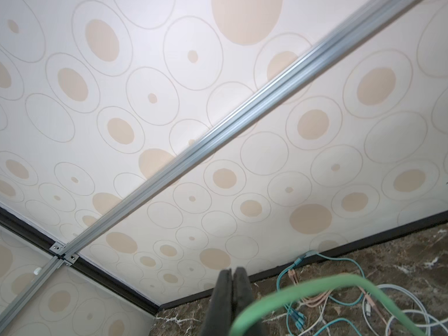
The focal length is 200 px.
more distant: the spot at pixel (390, 125) or the spot at pixel (8, 289): spot at pixel (8, 289)
d(the spot at pixel (154, 40), the spot at pixel (327, 247)) (m): 0.608
the spot at pixel (327, 247) vs the spot at pixel (341, 178) closest: spot at pixel (341, 178)
the spot at pixel (154, 40) z-depth (m): 0.331
the spot at pixel (3, 279) → the spot at pixel (28, 295) length (m): 0.082
the spot at pixel (28, 295) distance from lens (m): 0.607
